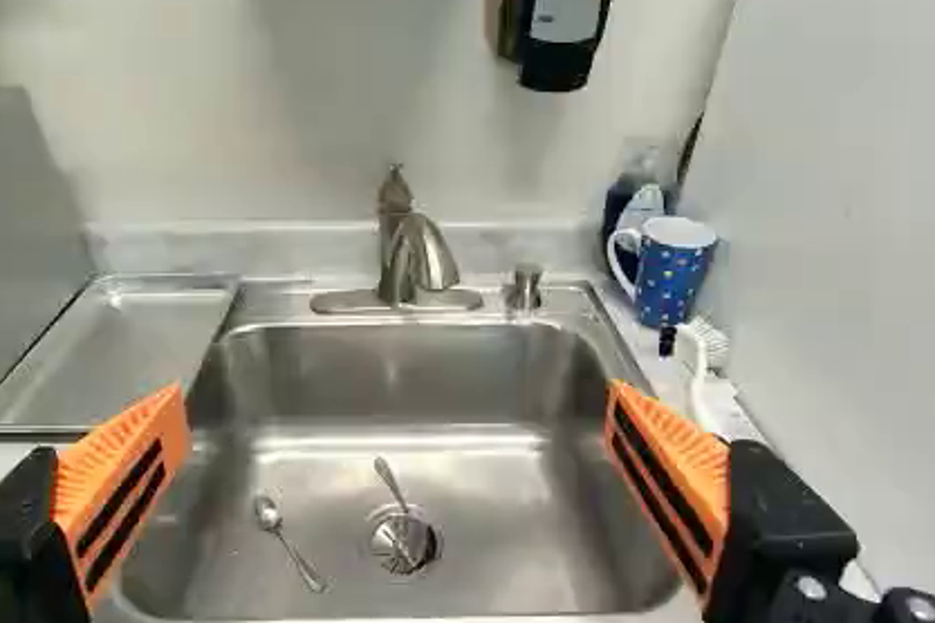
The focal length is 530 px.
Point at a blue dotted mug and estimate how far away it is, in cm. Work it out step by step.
Location: (673, 243)
Edges: (622, 285), (711, 255)
Size in the image = √((711 − 622)² + (285 − 255)²) = 94 px
Physical size ≈ 11.7 cm
Distance from the camera = focal length × physical size / size in the image = 530 × 11.7 / 94 = 66.0 cm
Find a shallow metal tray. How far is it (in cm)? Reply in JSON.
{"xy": [135, 332], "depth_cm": 72.0}
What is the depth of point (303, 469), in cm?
76.7
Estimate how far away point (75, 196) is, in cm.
78.8
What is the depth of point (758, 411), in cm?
57.0
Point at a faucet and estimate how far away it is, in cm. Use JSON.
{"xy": [420, 276], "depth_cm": 52.9}
